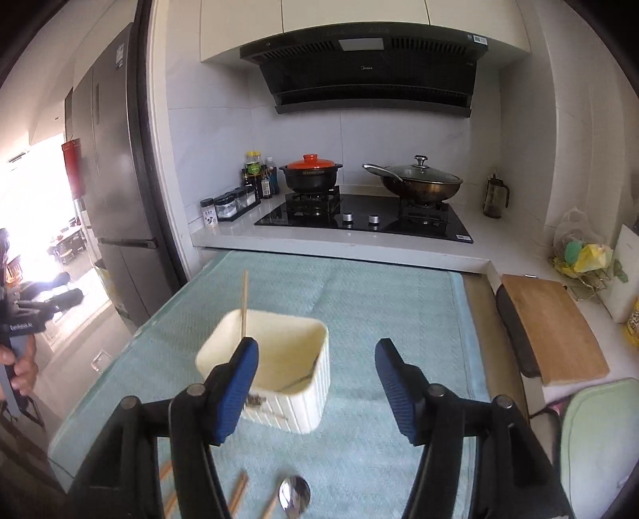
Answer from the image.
How far away from the viewer does pixel (333,448) sit (millimetres)? Reply in plain English. Pixel (333,448) sits about 288 mm away.
What's farther from the viewpoint: pixel (522,257) or pixel (231,83)? Reply in plain English. Pixel (231,83) is the more distant one.
how far is it pixel (181,239) to pixel (231,83)
(in millimetres) Reply in plain English. Around 794 mm.
